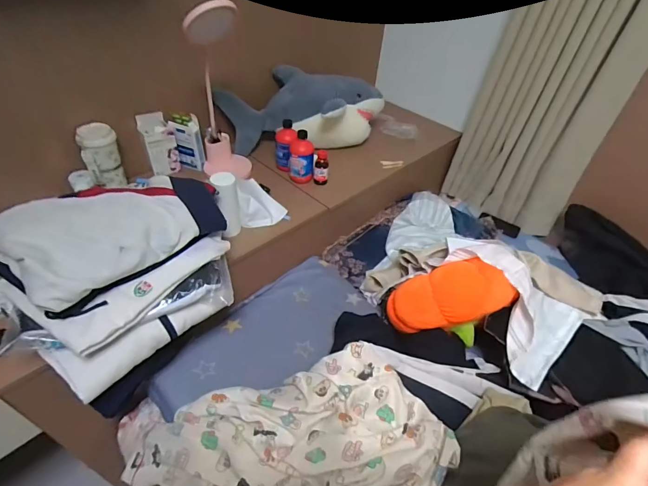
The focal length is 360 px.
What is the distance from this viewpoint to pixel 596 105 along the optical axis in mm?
1060

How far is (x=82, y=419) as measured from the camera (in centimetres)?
84.9

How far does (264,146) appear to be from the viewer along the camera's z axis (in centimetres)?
120.6

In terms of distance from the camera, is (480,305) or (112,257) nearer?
(112,257)

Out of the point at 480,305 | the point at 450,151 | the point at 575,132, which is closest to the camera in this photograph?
the point at 480,305

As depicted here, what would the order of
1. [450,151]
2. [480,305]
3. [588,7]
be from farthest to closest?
[450,151], [588,7], [480,305]

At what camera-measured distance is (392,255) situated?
3.638ft

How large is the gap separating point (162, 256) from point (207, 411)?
321 millimetres

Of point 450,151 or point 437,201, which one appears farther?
point 450,151

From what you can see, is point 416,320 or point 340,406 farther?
point 416,320

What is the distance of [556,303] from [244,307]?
786mm

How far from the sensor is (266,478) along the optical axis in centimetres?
68.1

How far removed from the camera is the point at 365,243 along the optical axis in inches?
45.80

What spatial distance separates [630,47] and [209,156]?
48.26 inches

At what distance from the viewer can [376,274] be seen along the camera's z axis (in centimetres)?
97.2

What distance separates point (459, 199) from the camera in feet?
4.95

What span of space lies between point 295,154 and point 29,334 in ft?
2.42

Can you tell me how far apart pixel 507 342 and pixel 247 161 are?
2.972ft

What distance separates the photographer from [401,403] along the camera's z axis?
0.72 metres

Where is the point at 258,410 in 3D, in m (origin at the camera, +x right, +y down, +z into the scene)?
(-0.126, 0.325, 0.695)

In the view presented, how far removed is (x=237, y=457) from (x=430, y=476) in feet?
1.16

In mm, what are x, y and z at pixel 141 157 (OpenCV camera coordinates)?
(-557, -262, 1089)

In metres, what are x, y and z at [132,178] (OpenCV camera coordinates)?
(-0.564, -0.190, 1.054)
